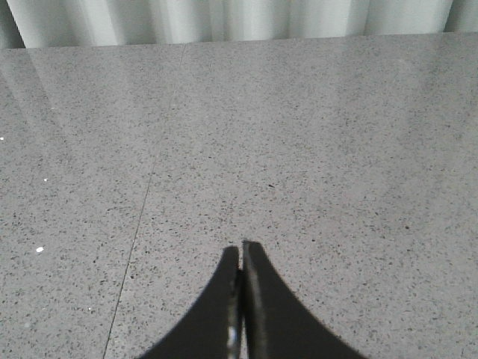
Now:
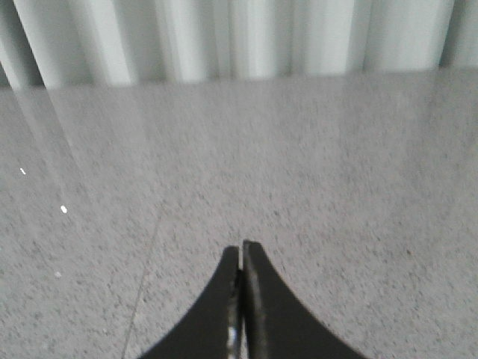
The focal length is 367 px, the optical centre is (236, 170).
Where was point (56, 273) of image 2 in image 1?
[38, 248]
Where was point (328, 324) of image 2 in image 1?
[323, 302]
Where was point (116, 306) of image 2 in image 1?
[101, 283]
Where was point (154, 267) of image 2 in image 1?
[142, 242]
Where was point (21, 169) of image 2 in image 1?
[0, 136]
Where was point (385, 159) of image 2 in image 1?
[385, 129]
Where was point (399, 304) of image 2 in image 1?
[396, 282]
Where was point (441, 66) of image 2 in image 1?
[446, 32]
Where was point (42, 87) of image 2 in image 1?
[22, 47]
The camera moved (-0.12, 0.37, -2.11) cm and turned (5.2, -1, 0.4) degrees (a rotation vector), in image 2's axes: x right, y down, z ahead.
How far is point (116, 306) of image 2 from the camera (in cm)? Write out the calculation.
Match in image 1: (101, 283)
Lens distortion: small
Corrected for the turn = (101, 283) rotated by (-5.2, 1, -0.4) degrees = (105, 321)
Disparity in y = 321 - 306 = 15 px
Pixels from centre = 321 - 170 = 151 px
Depth = (focal length * move down - pixels from centre * move ahead) / disparity = (367 * 0.37 - 151 * (-2.11)) / 15 = (135.79 - (-318.61)) / 15 = 454.4 / 15 = 30.3 cm
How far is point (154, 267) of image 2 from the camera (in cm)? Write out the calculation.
Match in image 1: (142, 242)
Lens distortion: small
Corrected for the turn = (142, 242) rotated by (-5.2, 1, -0.4) degrees = (147, 278)
Disparity in y = 278 - 267 = 11 px
Pixels from centre = 278 - 170 = 108 px
Depth = (focal length * move down - pixels from centre * move ahead) / disparity = (367 * 0.37 - 108 * (-2.11)) / 11 = (135.79 - (-227.88)) / 11 = 363.67 / 11 = 33.1 cm
